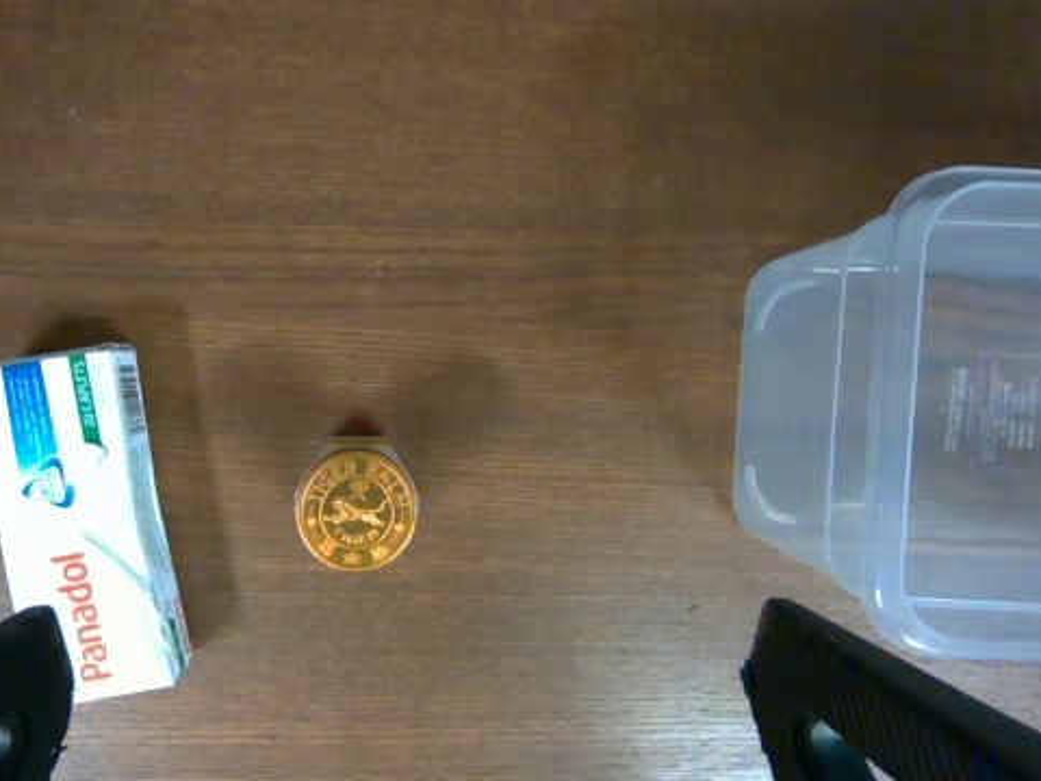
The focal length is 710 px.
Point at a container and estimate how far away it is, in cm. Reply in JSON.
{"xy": [985, 554], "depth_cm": 29.5}
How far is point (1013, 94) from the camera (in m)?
0.29
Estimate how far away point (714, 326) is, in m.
0.28
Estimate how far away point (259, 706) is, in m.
0.28
